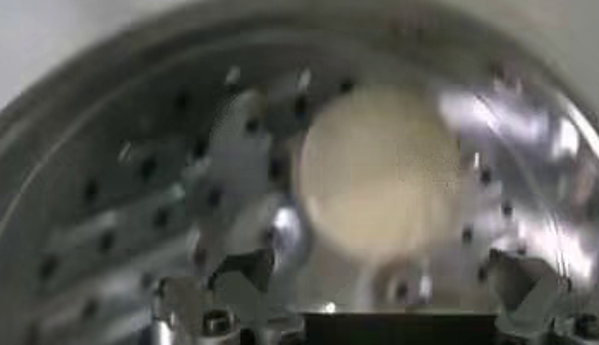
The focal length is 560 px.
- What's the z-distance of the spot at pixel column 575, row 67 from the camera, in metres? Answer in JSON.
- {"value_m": 0.448}
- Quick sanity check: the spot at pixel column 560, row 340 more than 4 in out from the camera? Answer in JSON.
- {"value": true}
